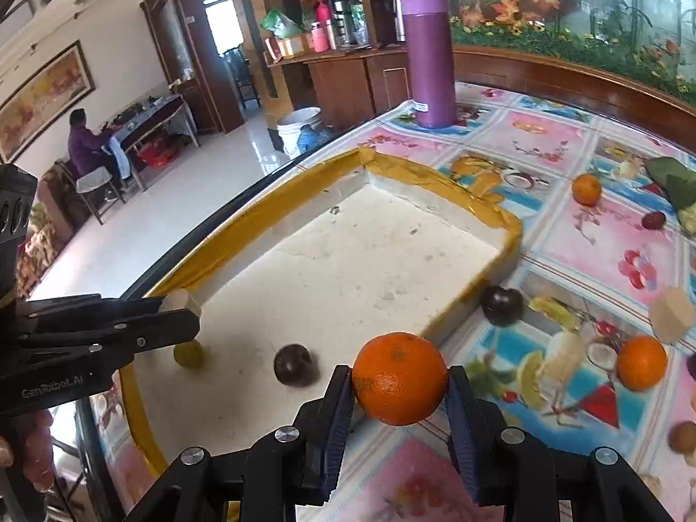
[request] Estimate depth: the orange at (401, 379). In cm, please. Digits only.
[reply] 9.8
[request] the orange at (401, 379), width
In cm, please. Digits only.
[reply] 3.3
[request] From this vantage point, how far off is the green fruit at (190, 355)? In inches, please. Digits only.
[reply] 8.1
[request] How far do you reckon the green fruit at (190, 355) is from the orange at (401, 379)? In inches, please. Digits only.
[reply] 7.6
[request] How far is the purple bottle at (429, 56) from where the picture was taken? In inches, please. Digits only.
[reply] 13.2
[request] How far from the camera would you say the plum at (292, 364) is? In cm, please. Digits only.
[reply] 18.4
